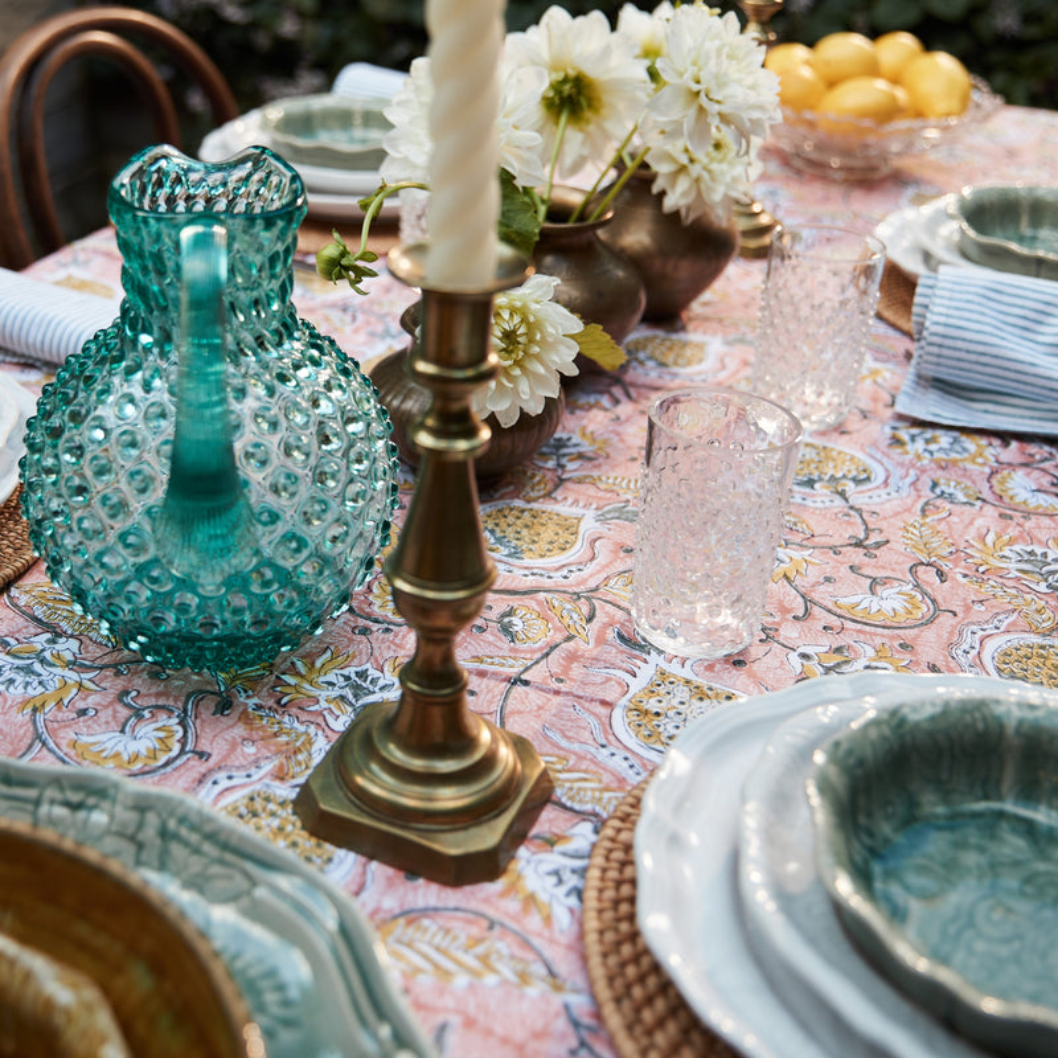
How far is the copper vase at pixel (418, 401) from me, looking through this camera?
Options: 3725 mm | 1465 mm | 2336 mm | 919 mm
919 mm
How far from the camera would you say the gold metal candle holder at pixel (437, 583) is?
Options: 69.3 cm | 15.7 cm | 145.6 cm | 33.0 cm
69.3 cm
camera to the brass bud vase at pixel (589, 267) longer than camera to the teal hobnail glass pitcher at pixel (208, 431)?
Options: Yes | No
Yes
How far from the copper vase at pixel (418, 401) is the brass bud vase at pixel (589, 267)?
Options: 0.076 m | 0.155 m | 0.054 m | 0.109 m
0.155 m
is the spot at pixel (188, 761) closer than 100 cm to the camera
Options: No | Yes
Yes
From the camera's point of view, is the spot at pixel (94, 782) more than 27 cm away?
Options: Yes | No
Yes
